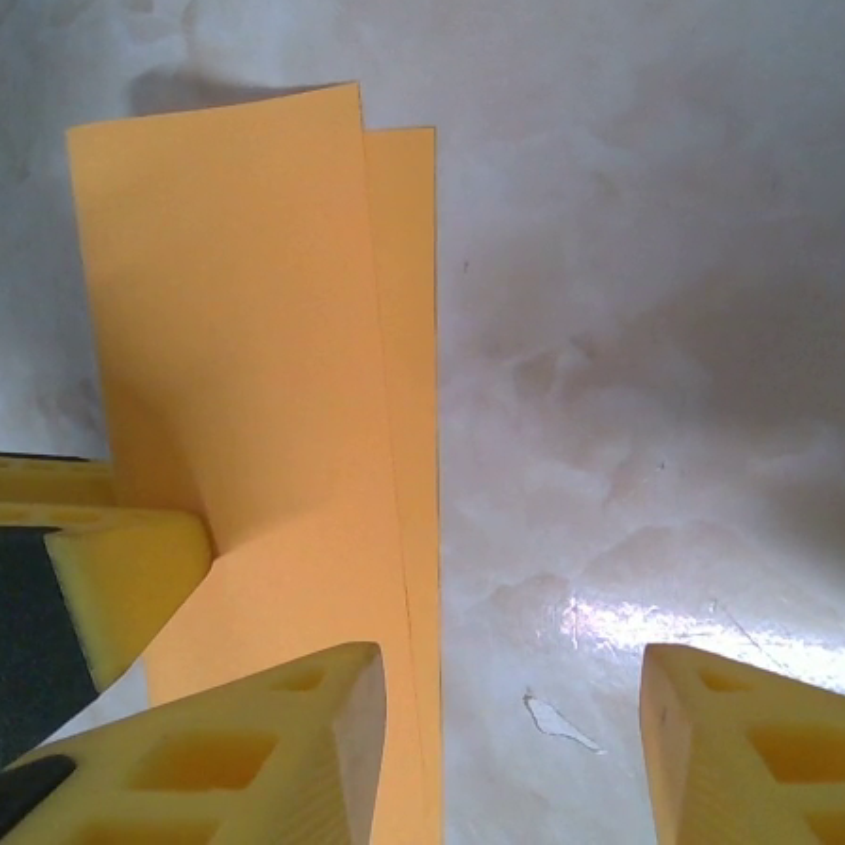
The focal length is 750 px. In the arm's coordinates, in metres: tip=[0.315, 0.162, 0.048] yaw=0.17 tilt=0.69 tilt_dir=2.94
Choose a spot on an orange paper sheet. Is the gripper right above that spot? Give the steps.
Orange paper sheet: at (221, 217)
Spot straight below the gripper: (652, 574)
Error right in the picture ≈ -0.107 m
Error up in the picture ≈ 0.060 m
Picture right, in the arm's axes = (cos(yaw), sin(yaw)) = (cos(0.17), sin(0.17)) = (0.986, 0.169)
Picture up, in the arm's axes = (-sin(yaw), cos(yaw)) = (-0.169, 0.986)
Move = error right · picture right + error up · picture up = -0.107 · (0.986, 0.169) + 0.060 · (-0.169, 0.986) = (-0.116, 0.041) m
Goal = tip + move = (0.315, 0.162) + (-0.116, 0.041) = (0.199, 0.203) m
Distance to move = √((-0.116)² + 0.041²) = 0.123 m
Lined up (within 0.02 m)? 0.123 ≥ 0.02, so no
